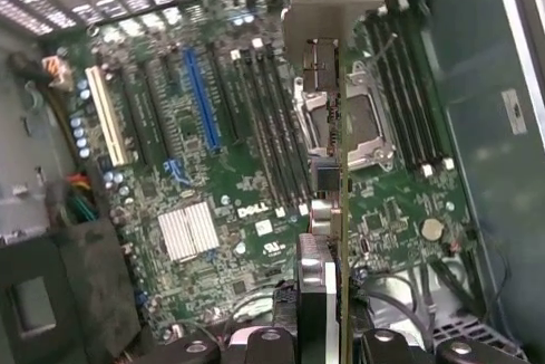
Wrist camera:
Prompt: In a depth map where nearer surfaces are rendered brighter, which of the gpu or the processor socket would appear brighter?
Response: the gpu

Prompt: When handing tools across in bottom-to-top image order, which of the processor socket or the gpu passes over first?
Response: the gpu

